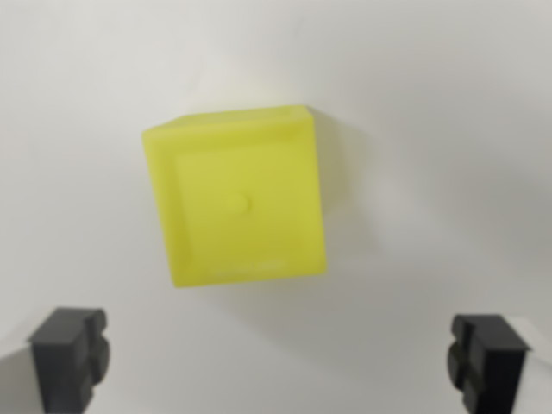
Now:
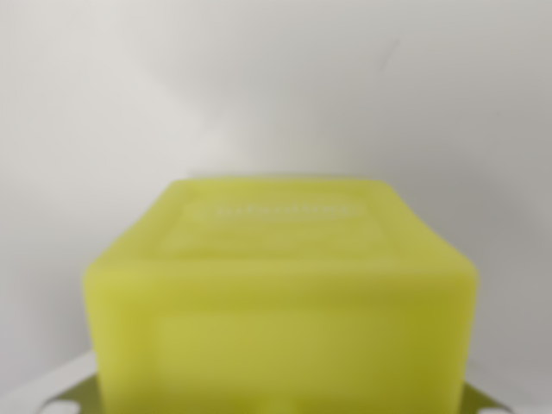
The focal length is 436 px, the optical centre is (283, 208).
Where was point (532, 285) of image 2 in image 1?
[417, 170]
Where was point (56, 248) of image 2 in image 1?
[105, 176]
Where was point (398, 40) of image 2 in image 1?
[304, 17]
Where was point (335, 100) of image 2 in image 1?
[270, 59]
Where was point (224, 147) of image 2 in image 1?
[205, 97]
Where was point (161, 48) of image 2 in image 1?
[159, 38]
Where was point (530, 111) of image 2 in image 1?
[394, 53]
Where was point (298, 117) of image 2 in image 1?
[249, 73]
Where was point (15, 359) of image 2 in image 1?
[83, 257]
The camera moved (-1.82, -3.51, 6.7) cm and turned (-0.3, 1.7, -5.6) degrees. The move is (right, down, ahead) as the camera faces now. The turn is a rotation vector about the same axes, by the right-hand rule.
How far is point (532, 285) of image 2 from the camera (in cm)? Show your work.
Match in image 1: (417, 170)
Lens distortion: small
With the camera's turn undone = (417, 170) rotated by (0.3, -1.7, 5.6) degrees = (406, 181)
Disparity in x = 406 - 532 = -126 px
Pixels from centre = 406 - 283 = 123 px
Depth = (focal length * move right - pixels from centre * move ahead) / disparity = (436 * (-1.82) - 123 * 6.7) / (-126) = (-793.52 - 824.1) / (-126) = -1617.62 / (-126) = 12.8 cm
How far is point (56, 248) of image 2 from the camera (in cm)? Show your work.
Match in image 1: (105, 176)
Lens distortion: small
With the camera's turn undone = (105, 176) rotated by (0.3, -1.7, 5.6) degrees = (94, 155)
Disparity in y = 155 - 248 = -93 px
Pixels from centre = 155 - 208 = -53 px
Depth = (focal length * move down - pixels from centre * move ahead) / disparity = (436 * (-3.51) - (-53) * 6.7) / (-93) = (-1530.36 - (-355.1)) / (-93) = -1175.26 / (-93) = 12.6 cm
